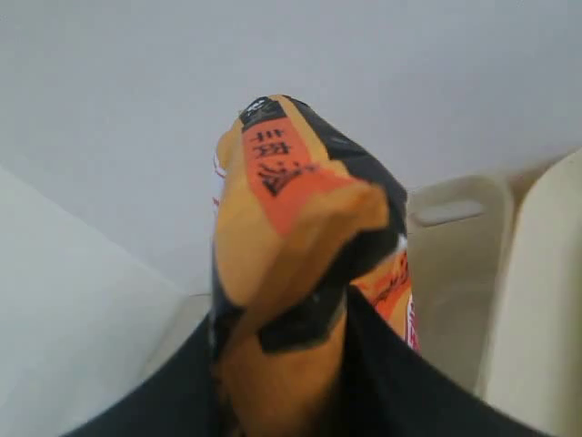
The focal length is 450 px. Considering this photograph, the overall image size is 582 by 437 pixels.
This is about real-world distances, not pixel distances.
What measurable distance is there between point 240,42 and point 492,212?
26.4cm

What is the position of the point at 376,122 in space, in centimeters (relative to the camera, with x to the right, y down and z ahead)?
(7.4, -6.6, 38.3)

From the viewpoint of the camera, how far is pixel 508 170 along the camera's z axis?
370 mm

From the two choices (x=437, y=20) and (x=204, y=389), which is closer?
(x=204, y=389)

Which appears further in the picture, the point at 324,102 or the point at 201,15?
the point at 324,102

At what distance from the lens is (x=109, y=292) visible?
3.054 ft

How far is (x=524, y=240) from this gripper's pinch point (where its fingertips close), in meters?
0.244

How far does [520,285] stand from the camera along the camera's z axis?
0.287m

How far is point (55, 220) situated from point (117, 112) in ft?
1.504

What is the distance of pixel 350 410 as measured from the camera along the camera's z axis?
0.221ft

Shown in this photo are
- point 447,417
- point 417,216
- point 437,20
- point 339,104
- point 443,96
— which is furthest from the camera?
point 417,216

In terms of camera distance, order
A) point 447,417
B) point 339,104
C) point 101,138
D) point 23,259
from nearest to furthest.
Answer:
1. point 447,417
2. point 339,104
3. point 101,138
4. point 23,259

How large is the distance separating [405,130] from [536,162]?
0.102 meters

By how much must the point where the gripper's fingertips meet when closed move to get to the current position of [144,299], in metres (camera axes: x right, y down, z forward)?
(-0.315, 0.183, 0.857)

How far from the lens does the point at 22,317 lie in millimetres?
839

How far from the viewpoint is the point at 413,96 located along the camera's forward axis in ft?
1.126

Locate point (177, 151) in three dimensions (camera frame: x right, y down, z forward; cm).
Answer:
(-13.4, -5.8, 54.0)

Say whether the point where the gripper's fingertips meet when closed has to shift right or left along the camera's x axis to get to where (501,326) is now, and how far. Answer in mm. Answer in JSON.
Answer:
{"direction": "right", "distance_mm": 127}

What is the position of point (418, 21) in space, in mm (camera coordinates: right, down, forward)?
(81, -112, 284)

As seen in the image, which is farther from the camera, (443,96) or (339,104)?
(339,104)

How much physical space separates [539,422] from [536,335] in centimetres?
4.9

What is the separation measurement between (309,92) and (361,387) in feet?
1.063

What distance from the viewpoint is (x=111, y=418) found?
2.39 inches

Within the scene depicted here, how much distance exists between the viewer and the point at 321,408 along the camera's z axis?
0.067m

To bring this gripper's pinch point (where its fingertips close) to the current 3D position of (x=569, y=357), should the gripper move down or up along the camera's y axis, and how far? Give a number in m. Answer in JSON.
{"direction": "down", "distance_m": 0.071}

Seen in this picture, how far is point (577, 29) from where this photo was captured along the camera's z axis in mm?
251

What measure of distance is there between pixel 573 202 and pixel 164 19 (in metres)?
0.337
